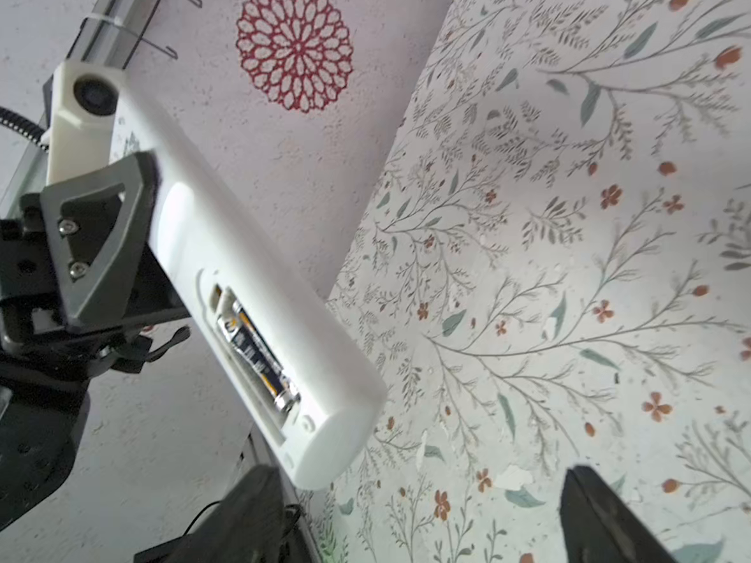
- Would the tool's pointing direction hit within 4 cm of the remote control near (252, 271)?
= no
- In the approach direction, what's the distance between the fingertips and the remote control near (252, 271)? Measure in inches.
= 2.7
